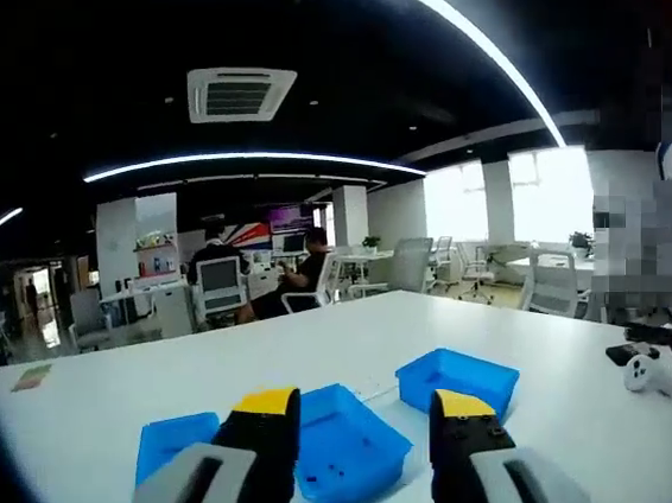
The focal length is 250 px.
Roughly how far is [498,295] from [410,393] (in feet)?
12.18

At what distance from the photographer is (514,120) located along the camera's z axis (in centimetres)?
266.0

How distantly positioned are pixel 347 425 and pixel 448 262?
14.133ft

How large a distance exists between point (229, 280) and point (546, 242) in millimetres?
4607

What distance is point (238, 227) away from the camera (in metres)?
5.24

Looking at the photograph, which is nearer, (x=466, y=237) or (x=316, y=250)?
(x=316, y=250)

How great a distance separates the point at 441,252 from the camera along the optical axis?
4.17m

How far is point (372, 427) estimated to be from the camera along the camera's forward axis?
0.26 meters

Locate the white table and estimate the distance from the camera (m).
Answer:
(530, 363), 0.355 m

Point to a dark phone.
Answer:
(625, 354)

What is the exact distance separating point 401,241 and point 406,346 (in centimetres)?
124.4

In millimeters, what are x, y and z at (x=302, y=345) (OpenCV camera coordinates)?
(-94, 249, 635)

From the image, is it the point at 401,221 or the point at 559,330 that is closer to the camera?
the point at 559,330

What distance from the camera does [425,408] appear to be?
0.30 metres

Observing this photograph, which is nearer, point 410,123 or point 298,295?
point 298,295

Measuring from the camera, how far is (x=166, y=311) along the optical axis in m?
2.34

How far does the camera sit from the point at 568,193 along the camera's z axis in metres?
2.70

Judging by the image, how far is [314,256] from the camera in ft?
7.23

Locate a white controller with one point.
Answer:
(642, 373)

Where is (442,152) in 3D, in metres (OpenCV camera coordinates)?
(1.795, -1.777, 3.871)
